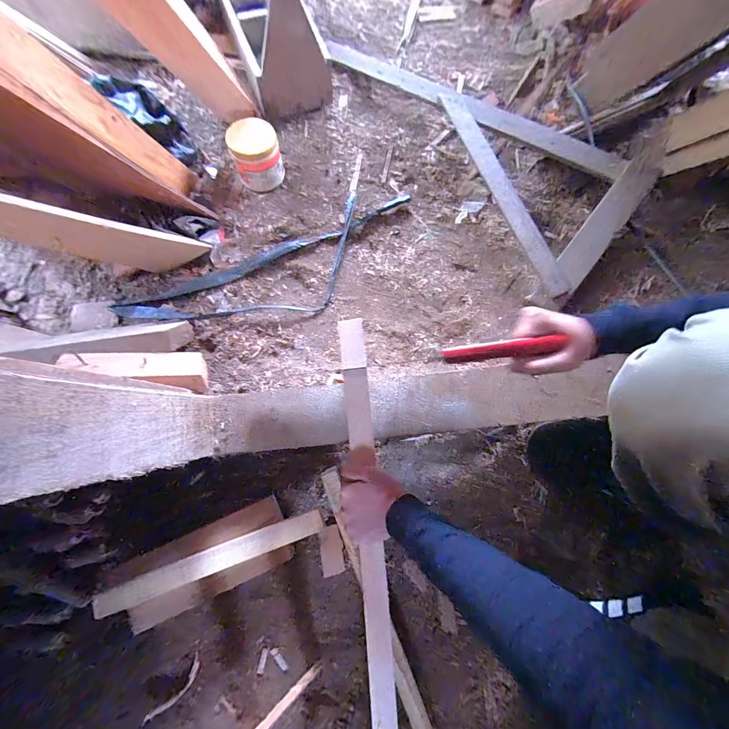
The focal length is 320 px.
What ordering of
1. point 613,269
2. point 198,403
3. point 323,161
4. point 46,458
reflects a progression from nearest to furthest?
point 46,458
point 198,403
point 613,269
point 323,161

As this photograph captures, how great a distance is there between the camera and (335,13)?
84.6cm

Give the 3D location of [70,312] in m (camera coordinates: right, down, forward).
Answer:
(-0.595, -0.105, 0.648)

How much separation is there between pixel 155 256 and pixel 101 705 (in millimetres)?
701

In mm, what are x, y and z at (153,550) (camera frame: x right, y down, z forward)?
(-320, 283, 486)

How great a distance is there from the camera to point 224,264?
0.666 m

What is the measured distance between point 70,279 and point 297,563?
0.733 meters

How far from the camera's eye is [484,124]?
2.250ft

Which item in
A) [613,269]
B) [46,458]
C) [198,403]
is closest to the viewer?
[46,458]

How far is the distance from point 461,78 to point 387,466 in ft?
3.016

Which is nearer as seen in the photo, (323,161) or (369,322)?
(369,322)

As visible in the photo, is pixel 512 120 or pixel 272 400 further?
pixel 512 120

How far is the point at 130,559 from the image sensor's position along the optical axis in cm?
48.4

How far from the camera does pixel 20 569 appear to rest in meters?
0.455

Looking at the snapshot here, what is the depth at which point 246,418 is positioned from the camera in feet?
1.598

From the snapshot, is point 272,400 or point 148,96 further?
point 148,96

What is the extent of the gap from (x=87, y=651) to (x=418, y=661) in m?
0.502

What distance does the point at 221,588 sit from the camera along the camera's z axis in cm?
48.4

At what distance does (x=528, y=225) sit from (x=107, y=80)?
0.884 m

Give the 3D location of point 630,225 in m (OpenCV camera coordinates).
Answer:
(0.516, -0.270, 0.619)

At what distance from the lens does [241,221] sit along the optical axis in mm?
697

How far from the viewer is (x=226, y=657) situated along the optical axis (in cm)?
49.3

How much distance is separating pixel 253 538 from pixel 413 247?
619mm
